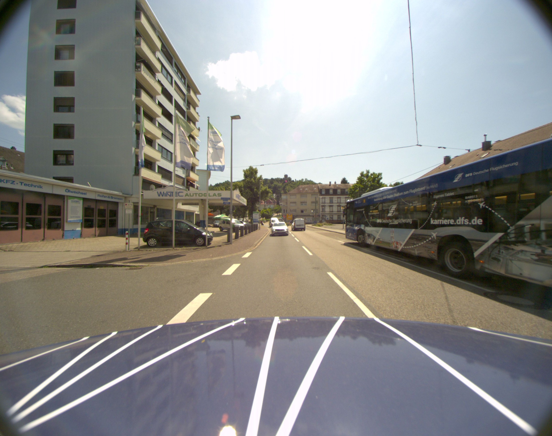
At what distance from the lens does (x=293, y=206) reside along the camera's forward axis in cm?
7780

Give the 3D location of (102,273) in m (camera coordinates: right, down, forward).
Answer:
(-6.08, 1.85, 6.75)

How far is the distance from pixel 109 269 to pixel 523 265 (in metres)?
11.3

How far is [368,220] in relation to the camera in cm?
1004

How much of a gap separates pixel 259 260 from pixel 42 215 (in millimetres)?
18052

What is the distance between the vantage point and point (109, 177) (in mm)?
19162

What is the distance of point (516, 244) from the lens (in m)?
3.71

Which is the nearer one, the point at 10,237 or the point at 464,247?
the point at 464,247

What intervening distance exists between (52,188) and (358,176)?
44880 millimetres

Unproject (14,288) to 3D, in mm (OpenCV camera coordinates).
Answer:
(-6855, 1778, 5065)

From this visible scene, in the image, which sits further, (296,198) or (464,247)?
(296,198)

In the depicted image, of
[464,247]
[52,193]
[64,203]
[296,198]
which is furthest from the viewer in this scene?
[296,198]

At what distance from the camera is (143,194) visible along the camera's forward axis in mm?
19075

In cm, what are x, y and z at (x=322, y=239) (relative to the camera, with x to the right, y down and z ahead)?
(388, 163, 1656)

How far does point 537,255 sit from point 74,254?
52.8 ft

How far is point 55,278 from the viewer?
19.7 ft

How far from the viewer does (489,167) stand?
166 inches

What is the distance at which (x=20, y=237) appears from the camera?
11532 millimetres

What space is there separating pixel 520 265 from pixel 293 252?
24.6 ft

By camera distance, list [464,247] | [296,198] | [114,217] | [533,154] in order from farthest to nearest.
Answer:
[296,198]
[114,217]
[464,247]
[533,154]

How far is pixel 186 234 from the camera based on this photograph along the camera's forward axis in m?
11.3

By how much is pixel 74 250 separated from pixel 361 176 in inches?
1777

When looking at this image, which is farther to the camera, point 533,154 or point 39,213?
point 39,213
